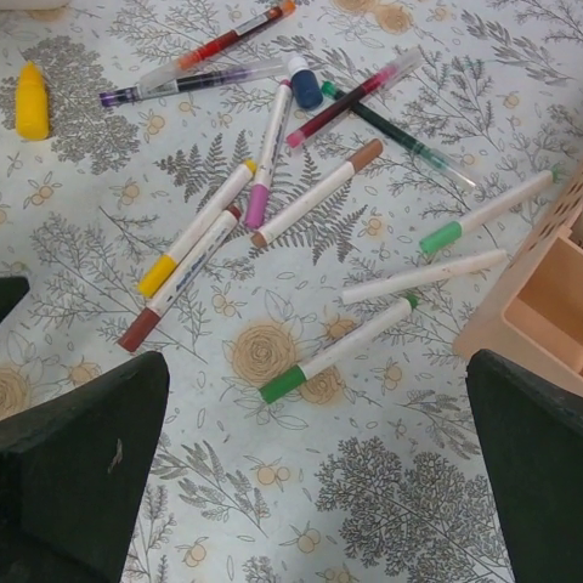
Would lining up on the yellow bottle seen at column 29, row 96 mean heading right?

No

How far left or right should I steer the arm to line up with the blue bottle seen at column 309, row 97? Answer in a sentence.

That's 0.3 in left.

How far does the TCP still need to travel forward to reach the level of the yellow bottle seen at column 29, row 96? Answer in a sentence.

I'd say 10.7 in.

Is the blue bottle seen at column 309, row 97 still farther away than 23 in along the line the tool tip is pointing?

No

